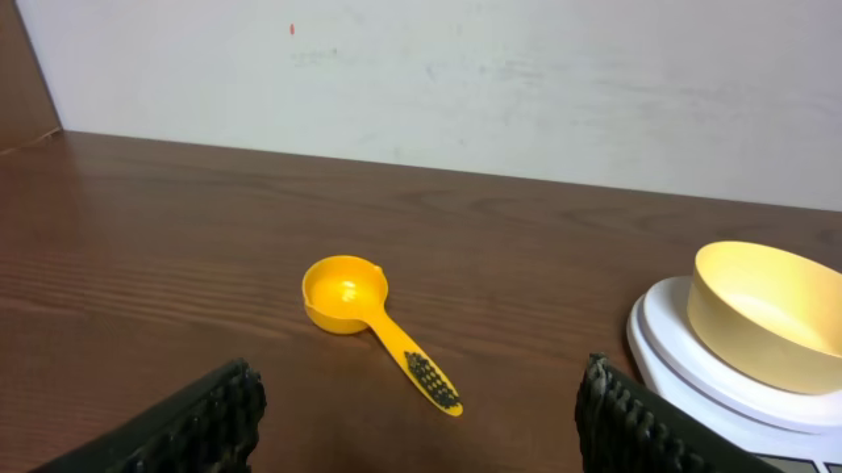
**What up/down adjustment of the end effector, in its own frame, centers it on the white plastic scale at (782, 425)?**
14.1 centimeters down

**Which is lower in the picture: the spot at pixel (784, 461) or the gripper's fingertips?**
the spot at pixel (784, 461)

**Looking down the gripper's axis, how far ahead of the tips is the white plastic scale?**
about 10.8 centimeters

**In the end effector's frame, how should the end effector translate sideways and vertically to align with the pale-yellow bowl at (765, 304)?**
26.0 centimeters right; 11.6 centimeters down

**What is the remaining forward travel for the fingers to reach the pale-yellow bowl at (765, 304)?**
about 19.7 centimeters

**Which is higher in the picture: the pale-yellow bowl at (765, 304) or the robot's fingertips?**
the pale-yellow bowl at (765, 304)

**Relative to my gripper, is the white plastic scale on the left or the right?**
right

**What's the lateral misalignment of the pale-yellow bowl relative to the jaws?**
26.0 centimeters right

